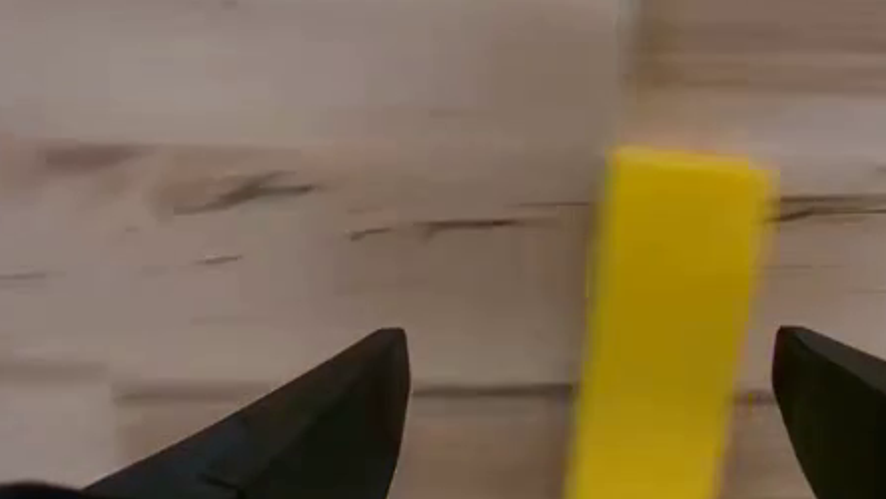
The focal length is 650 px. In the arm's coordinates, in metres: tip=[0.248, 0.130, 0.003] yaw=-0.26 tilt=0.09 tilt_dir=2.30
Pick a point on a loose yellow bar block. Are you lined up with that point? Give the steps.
Loose yellow bar block: at (663, 362)
Spot straight below the gripper: (600, 337)
Gap right in the picture: about 0.010 m
Gap up in the picture: about -0.004 m
Picture right, in the arm's axes = (cos(yaw), sin(yaw)) = (cos(-0.26), sin(-0.26)) = (0.966, -0.257)
Picture up, in the arm's axes = (-sin(yaw), cos(yaw)) = (0.257, 0.966)
Move = gap right * picture right + gap up * picture up = 0.010 * (0.966, -0.257) + (-0.004) * (0.257, 0.966) = (0.009, -0.006) m
Goal = tip + move = (0.248, 0.130) + (0.009, -0.006) = (0.257, 0.124) m
Distance to move = sqrt(0.009^2 + (-0.006)^2) = 0.011 m
Lined up (within 0.02 m)? 0.011 < 0.02, so yes
